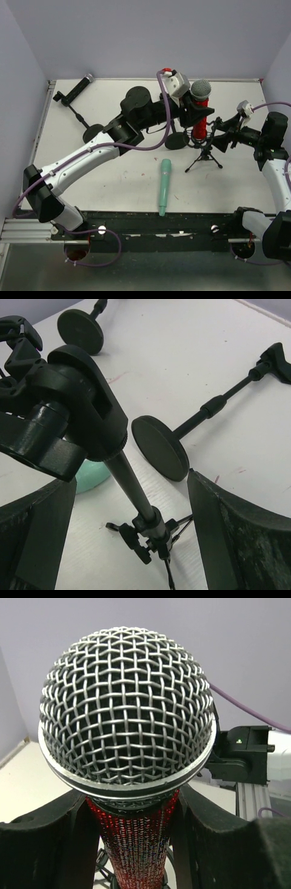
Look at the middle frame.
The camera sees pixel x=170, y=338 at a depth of 56 centimeters.
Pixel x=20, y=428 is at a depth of 10 centimeters.
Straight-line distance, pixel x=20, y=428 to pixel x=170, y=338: 54 centimeters.
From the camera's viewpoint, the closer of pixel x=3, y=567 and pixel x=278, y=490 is pixel x=3, y=567.
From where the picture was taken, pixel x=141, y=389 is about 49 centimeters away.
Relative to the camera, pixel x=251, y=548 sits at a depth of 7 centimeters.
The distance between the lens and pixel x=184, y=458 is 30 centimeters.
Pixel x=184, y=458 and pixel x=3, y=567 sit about 25 centimeters from each other.
